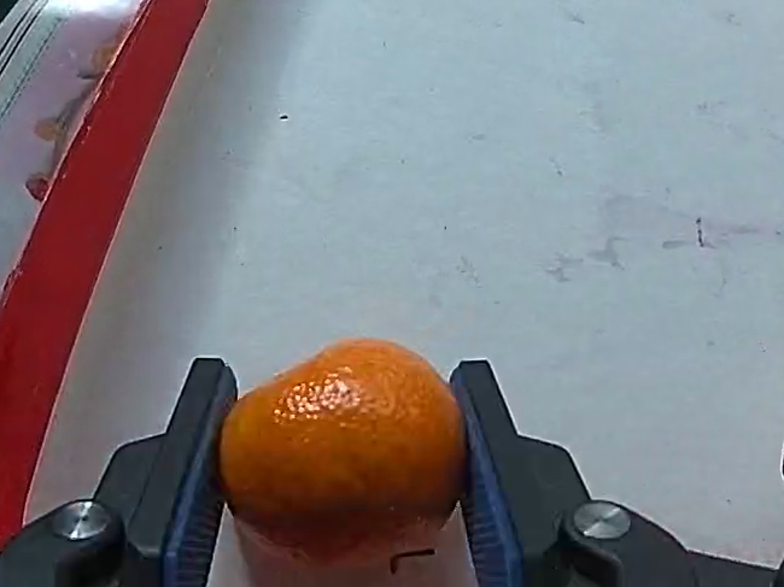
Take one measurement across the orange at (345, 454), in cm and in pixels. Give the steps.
True size ≈ 3.3 cm
Edges: (223, 489), (461, 421)
Size in pixels = √((461 - 223)² + (489 - 421)²) = 248 px
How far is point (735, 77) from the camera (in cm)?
16.8
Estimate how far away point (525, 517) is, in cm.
7.7
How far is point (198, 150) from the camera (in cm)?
15.8
